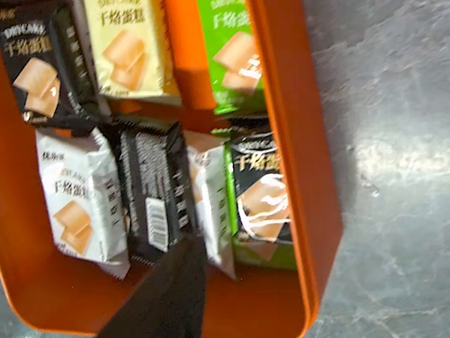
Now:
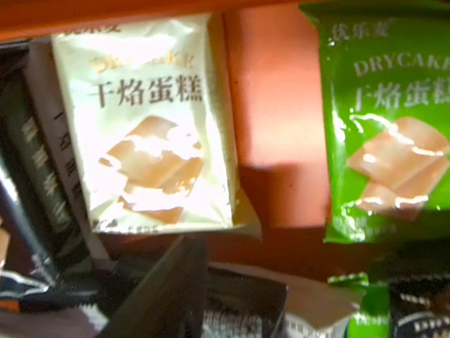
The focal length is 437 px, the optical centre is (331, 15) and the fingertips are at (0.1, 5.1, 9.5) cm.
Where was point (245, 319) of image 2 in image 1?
[160, 137]
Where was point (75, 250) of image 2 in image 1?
[90, 99]
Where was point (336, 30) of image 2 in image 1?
out of view
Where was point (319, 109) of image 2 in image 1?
[201, 30]
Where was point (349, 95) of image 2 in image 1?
[210, 19]
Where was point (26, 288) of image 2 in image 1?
[67, 113]
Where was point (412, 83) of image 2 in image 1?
[240, 12]
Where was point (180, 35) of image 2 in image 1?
out of view
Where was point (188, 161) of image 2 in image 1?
[141, 55]
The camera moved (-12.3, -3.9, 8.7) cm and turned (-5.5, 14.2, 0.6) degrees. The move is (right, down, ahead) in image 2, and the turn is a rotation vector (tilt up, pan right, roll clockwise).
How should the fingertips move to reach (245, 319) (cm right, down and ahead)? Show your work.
Match in image 1: (160, 137)
Lens distortion: small
With the camera's turn undone = (160, 137) rotated by (5.5, -14.2, -0.6) degrees = (26, 109)
Disparity in x = 26 - 245 = -219 px
Pixels from centre = 26 - 331 = -305 px
Depth = (focal length * move right - pixels from centre * move ahead) / disparity = (437 * (-12.3) - (-305) * 8.7) / (-219) = (-5375.1 - (-2653.5)) / (-219) = -2721.6 / (-219) = 12.4 cm
Right of the camera ≈ -2.5 cm
Down from the camera ≈ 8.0 cm
From the fingertips = (right, down, depth) - fingertips = (-2.5, 8.0, 12.4) - (0.1, 5.1, 9.5) = (-2.6, 2.9, 2.9) cm
Between the fingers? no
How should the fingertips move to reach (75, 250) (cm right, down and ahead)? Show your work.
Match in image 1: (90, 99)
Lens distortion: small
With the camera's turn undone = (90, 99) rotated by (5.5, -14.2, -0.6) degrees = (-71, 72)
Disparity in y = 72 - 250 = -178 px
Pixels from centre = 72 - 15 = 57 px
Depth = (focal length * move down - pixels from centre * move ahead) / disparity = (437 * (-3.9) - 57 * 8.7) / (-178) = (-1704.3 - 495.9) / (-178) = -2200.2 / (-178) = 12.4 cm
Right of the camera ≈ -7.3 cm
Down from the camera ≈ 6.2 cm
From the fingertips = (right, down, depth) - fingertips = (-7.3, 6.2, 12.4) - (0.1, 5.1, 9.5) = (-7.4, 1.1, 2.9) cm
Between the fingers? no
